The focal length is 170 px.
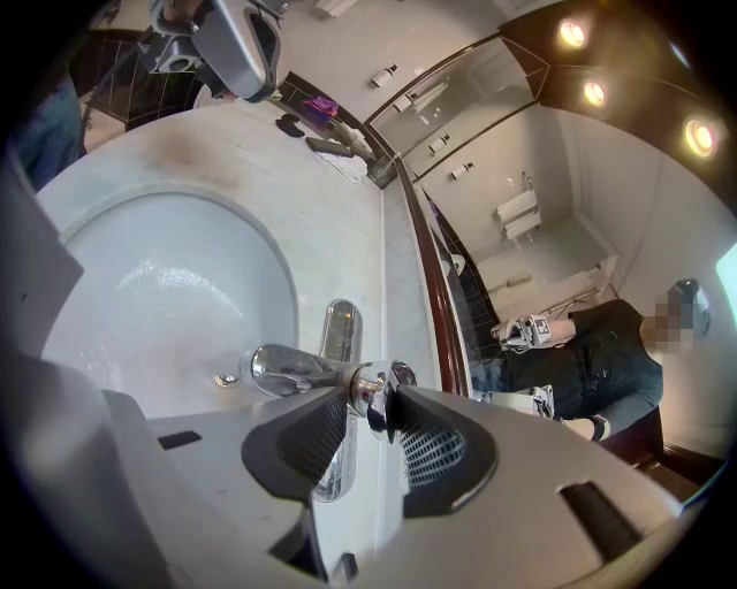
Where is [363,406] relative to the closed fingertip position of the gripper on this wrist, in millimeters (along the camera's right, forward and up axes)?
(3, -7, -17)

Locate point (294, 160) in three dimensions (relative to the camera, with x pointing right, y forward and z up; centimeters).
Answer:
(-18.0, 33.1, 32.3)

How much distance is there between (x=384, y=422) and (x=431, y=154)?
4.526 feet

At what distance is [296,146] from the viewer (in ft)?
1.180

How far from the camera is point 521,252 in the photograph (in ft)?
4.226

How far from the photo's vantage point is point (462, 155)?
88.0 cm

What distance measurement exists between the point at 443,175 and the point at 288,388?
4.619ft

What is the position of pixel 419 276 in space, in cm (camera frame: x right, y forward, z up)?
(9.0, 31.1, 3.6)

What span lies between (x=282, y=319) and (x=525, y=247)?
6.340ft

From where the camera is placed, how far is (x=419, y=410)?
7.9 cm

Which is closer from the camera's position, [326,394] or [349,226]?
[326,394]

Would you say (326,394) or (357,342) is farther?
(357,342)

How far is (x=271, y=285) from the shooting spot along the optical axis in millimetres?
221

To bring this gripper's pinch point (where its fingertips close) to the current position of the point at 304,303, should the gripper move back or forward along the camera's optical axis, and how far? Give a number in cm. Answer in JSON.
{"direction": "forward", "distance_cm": 12.1}

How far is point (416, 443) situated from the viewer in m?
0.079

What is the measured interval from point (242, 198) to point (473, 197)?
1440mm

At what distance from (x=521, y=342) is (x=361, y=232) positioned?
556 mm

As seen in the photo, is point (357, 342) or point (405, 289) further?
point (405, 289)

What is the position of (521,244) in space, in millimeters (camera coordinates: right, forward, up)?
(1411, 1292, 489)

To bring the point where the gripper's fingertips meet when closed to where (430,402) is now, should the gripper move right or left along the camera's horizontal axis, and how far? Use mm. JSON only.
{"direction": "right", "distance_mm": 38}

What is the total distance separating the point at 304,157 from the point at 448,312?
498 millimetres

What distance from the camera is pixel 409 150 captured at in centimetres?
93.9

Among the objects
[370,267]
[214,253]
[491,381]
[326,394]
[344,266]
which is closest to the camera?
[326,394]

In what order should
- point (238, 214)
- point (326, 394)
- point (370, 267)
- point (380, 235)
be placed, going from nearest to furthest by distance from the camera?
point (326, 394) < point (238, 214) < point (370, 267) < point (380, 235)

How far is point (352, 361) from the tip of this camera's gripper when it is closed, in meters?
0.139

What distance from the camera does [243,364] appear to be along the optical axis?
3.24 inches

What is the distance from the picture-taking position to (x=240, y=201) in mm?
204
